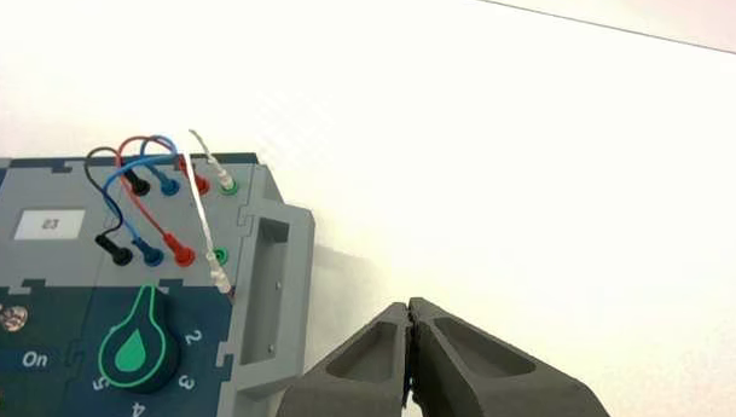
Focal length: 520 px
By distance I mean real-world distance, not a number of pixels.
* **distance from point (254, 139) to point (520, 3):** 33 centimeters
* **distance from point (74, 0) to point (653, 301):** 71 centimeters
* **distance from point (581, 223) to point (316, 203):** 23 centimeters
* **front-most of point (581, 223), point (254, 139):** point (581, 223)
